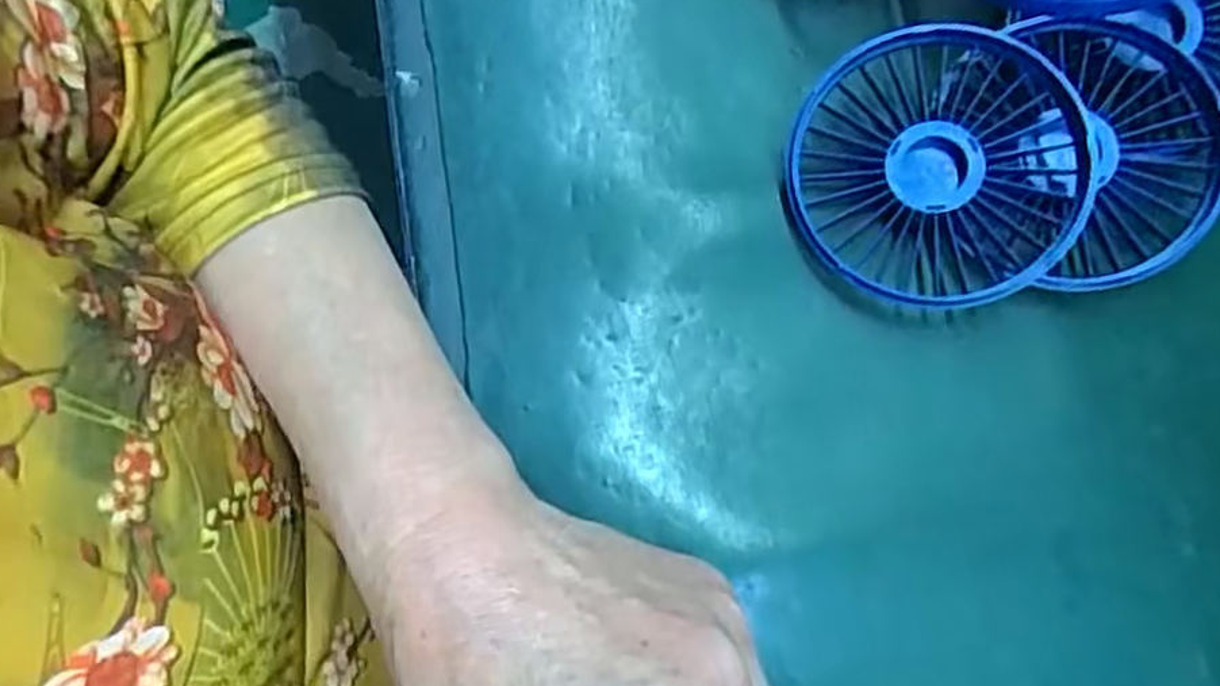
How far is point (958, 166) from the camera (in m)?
0.29
